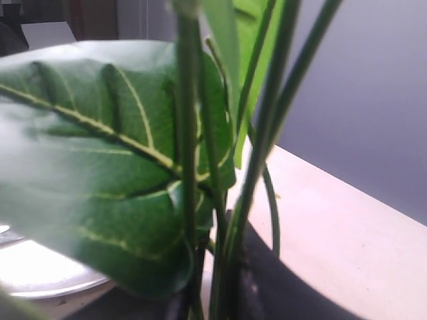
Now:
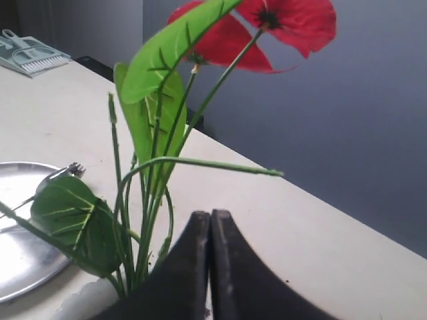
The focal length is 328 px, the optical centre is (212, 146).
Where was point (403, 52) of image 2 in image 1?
out of view
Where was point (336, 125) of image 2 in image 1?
out of view
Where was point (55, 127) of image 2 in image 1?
hidden
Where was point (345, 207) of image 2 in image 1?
out of view
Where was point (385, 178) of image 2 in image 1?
out of view
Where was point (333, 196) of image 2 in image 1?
out of view
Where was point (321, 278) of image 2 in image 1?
out of view
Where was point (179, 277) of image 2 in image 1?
on the gripper
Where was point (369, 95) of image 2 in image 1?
out of view
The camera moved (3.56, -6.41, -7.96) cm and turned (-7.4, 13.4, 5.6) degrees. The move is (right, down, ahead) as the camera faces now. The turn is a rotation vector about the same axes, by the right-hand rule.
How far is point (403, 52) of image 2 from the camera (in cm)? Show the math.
Same point in image 1: out of view, so can't triangulate
Depth ≈ 61.5 cm
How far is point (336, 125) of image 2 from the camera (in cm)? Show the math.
Same point in image 1: out of view, so can't triangulate
Depth ≈ 74.8 cm
